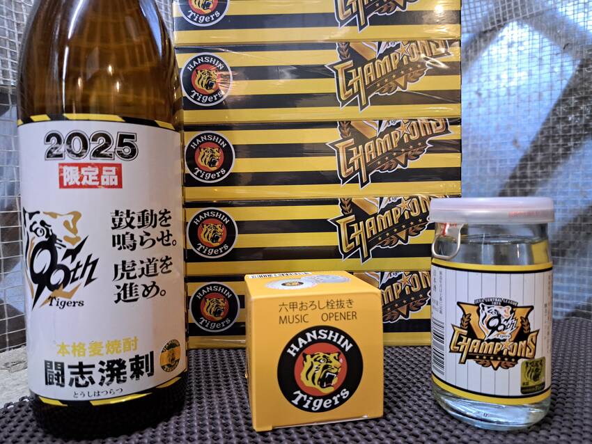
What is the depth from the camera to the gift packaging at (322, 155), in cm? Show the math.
Edges: (184, 162), (460, 157)
Physical size parallel to the image plane ≈ 25.2 cm
Apparent size = √((460 − 184)² + (162 − 157)²) = 276 px
Focal length ≈ 410 px
Distance = focal length × physical size ÷ apparent size = 410 × 25.2 ÷ 276 = 37.4 cm
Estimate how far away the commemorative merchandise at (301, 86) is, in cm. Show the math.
Edges: (180, 86), (460, 77)
Physical size parallel to the image plane ≈ 25.4 cm
Apparent size = √((460 − 180)² + (86 − 77)²) = 280 px
Distance = focal length × physical size ÷ apparent size = 410 × 25.4 ÷ 280 = 37.2 cm
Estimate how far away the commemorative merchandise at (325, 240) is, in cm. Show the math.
Edges: (185, 240), (434, 229)
Physical size parallel to the image plane ≈ 23.0 cm
Apparent size = √((434 − 185)² + (240 − 229)²) = 249 px
Distance = focal length × physical size ÷ apparent size = 410 × 23.0 ÷ 249 = 37.9 cm
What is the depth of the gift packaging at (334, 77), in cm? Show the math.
Edges: (181, 84), (460, 79)
Physical size parallel to the image plane ≈ 25.4 cm
Apparent size = √((460 − 181)² + (84 − 79)²) = 279 px
Distance = focal length × physical size ÷ apparent size = 410 × 25.4 ÷ 279 = 37.3 cm
